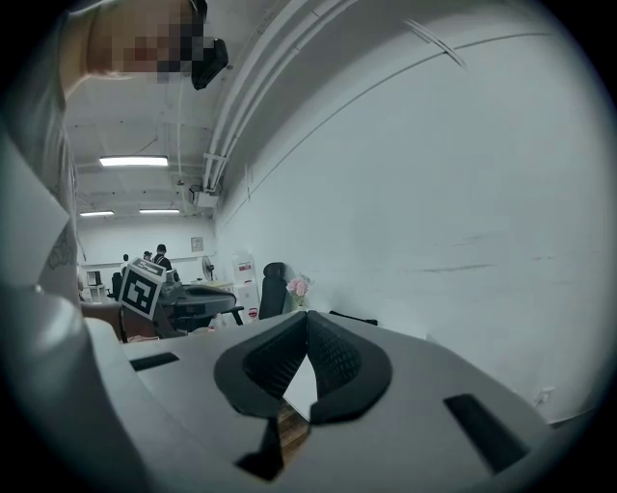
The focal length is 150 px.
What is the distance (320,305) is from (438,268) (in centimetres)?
82.7

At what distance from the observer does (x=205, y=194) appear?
10.218 feet

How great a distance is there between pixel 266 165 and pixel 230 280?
320.8 cm

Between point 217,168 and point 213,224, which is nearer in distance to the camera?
point 217,168

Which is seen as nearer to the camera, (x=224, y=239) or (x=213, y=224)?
(x=224, y=239)

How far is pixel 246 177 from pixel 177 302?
7.936ft

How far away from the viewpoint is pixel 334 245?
944mm

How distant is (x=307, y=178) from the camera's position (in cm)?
109.8

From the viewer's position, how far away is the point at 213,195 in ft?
10.86

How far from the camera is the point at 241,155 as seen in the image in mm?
2430

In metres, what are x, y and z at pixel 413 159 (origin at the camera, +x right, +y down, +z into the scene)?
(0.488, -0.389, 0.542)

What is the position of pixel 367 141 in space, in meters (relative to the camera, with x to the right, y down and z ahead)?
(0.336, -0.577, 0.699)

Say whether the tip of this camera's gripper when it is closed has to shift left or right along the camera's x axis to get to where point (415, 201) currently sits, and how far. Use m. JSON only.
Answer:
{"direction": "right", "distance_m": 0.493}

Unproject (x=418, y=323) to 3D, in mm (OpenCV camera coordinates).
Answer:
(536, 394, 557)

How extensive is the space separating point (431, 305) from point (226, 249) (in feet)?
13.79

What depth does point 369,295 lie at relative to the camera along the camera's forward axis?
765mm

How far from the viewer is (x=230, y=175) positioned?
3034 mm

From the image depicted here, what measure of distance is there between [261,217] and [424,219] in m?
1.67

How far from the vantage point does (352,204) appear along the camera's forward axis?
820 millimetres

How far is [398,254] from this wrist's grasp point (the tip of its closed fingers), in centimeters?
69.5

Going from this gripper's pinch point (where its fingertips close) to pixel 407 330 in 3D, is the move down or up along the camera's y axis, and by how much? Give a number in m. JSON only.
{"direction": "down", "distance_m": 0.400}

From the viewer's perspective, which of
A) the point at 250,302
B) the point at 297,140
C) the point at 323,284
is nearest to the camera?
the point at 323,284

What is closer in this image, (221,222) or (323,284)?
(323,284)

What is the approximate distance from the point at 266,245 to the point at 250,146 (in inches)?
67.67

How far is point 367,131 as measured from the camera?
687mm

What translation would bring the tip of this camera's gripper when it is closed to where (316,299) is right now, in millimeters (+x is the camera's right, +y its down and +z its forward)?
(70, 401, 996)

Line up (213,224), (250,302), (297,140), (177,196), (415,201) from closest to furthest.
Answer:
(415,201), (297,140), (250,302), (177,196), (213,224)
